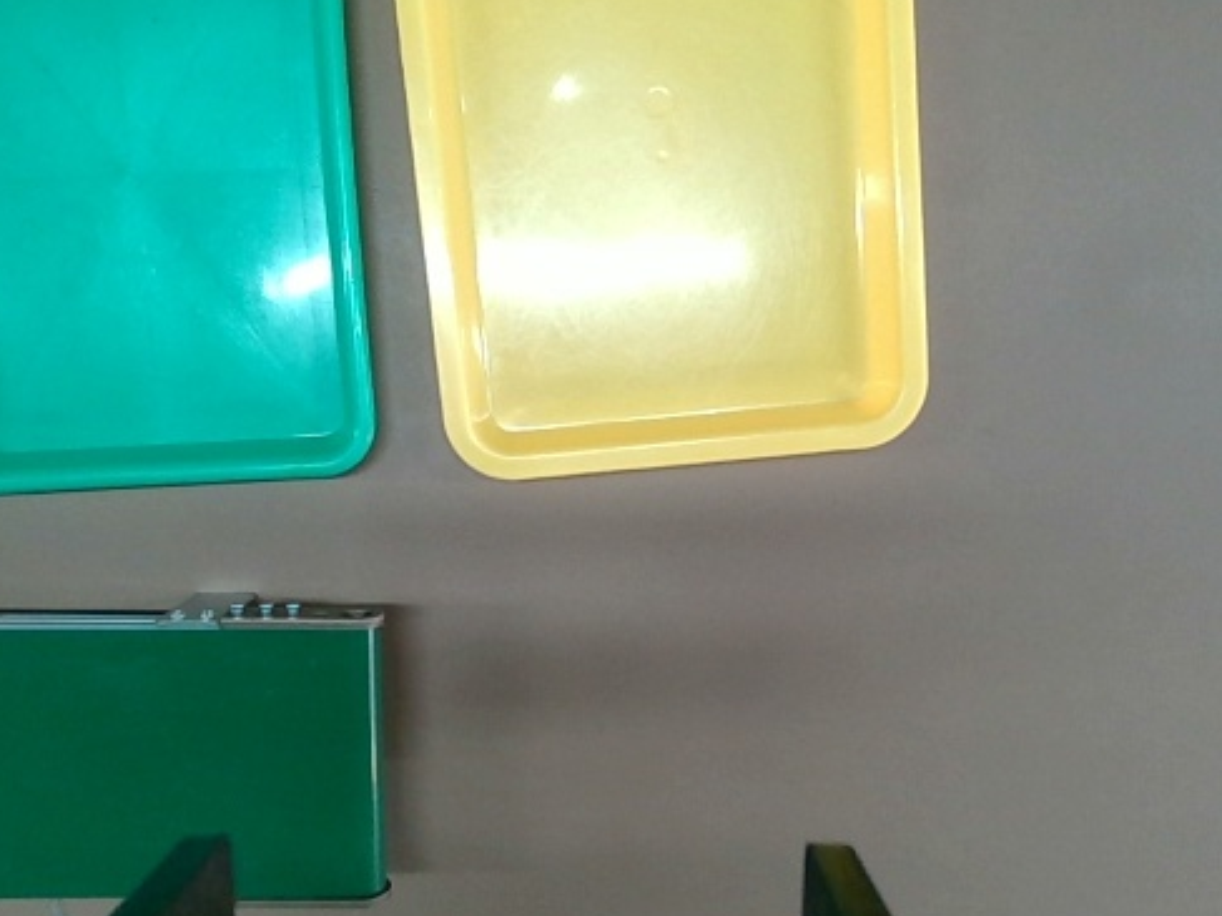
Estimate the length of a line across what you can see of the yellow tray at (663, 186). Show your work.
Actual size ≈ 26.6 cm
Opposite edges: (418, 195), (919, 175)
Apparent size = √((919 - 418)² + (195 - 175)²) = 501 px
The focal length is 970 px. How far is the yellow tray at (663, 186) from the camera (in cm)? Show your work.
Distance = focal length · actual size / apparent size = 970 · 26.6 / 501 = 51.5 cm
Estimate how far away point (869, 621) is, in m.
0.574
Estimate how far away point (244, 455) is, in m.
0.539
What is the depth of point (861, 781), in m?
0.589
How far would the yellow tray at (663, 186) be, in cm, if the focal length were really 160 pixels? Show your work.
Distance = focal length · actual size / apparent size = 160 · 26.6 / 501 = 8.5 cm
